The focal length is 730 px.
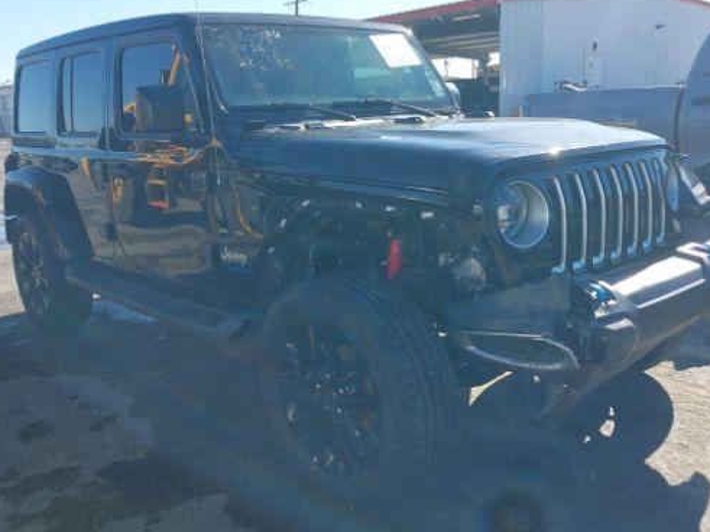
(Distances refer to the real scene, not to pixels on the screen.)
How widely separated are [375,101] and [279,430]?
6.07ft

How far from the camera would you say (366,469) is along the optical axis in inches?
112

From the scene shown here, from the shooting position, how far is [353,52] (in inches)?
165

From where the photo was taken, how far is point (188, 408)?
4075mm

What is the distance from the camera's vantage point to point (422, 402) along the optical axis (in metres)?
2.61

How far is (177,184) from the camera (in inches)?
150

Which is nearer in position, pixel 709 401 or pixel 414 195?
pixel 414 195

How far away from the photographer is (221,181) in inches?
138

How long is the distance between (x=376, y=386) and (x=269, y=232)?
3.23 ft

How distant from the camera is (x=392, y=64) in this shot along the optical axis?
4374 millimetres

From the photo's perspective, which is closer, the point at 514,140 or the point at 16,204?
the point at 514,140

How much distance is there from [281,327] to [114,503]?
1.05 m

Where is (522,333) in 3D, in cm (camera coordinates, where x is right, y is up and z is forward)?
(58, -23, 254)

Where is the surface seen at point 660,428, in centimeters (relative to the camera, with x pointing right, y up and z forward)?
(151, -80, 360)

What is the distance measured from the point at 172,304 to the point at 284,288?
2.83 feet

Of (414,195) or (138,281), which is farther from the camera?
(138,281)

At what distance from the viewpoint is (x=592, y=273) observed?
288 centimetres

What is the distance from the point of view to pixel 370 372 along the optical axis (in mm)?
2707

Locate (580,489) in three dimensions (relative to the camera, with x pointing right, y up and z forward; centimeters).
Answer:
(95, -94, 307)

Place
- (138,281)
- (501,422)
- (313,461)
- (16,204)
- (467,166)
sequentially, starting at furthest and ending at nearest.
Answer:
(16,204)
(138,281)
(501,422)
(313,461)
(467,166)

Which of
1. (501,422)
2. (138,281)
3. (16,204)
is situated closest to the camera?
(501,422)

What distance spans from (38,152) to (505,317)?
4059mm

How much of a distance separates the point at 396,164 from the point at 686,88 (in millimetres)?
5324
